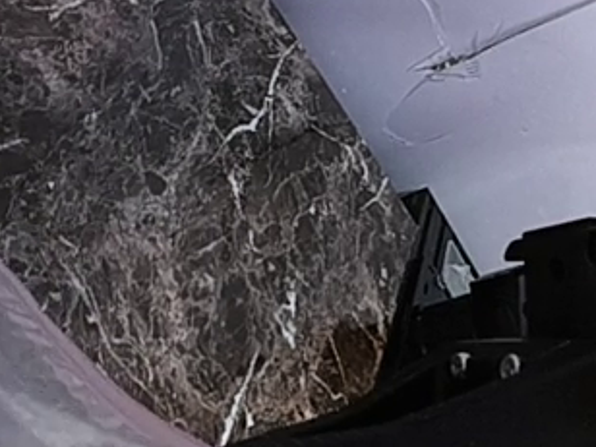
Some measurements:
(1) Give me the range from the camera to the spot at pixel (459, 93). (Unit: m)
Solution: roughly 0.692 m
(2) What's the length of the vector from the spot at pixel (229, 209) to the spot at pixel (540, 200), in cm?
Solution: roughly 44.1 cm
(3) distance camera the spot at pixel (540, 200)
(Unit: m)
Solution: roughly 0.739 m
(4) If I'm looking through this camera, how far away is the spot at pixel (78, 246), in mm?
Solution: roughly 329 mm
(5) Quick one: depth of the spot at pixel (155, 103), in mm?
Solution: roughly 420 mm
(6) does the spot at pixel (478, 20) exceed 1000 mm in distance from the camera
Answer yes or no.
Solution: no
